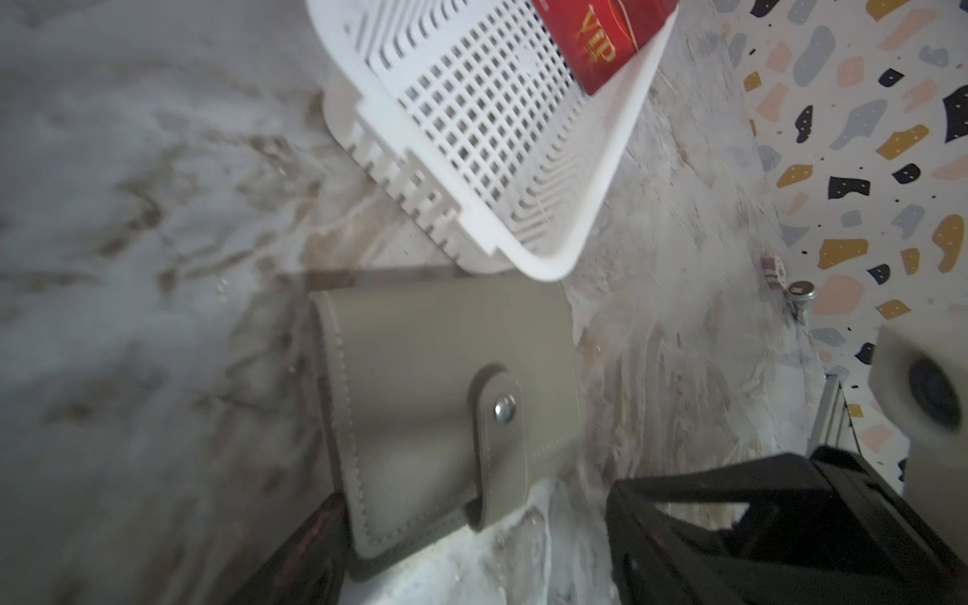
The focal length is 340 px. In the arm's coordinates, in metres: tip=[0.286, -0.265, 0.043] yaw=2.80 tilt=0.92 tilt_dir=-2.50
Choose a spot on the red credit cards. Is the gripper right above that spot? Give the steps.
Red credit cards: at (602, 36)
Going straight down, the gripper lands at: (459, 499)
Gap right in the image ≈ 0.090 m
Gap up in the image ≈ 0.224 m
Image right, in the arm's axes = (cos(yaw), sin(yaw)) = (cos(2.80), sin(2.80)) = (-0.942, 0.335)
Image up, in the arm's axes = (-sin(yaw), cos(yaw)) = (-0.335, -0.942)
Move = gap right · image right + gap up · image up = 0.090 · (-0.942, 0.335) + 0.224 · (-0.335, -0.942) = (-0.160, -0.181) m
Target = tip + move = (0.286, -0.265) + (-0.160, -0.181) = (0.126, -0.446) m
Distance to move = √((-0.160)² + (-0.181)²) = 0.242 m
Lined up (within 0.02 m)? 0.242 ≥ 0.02, so no
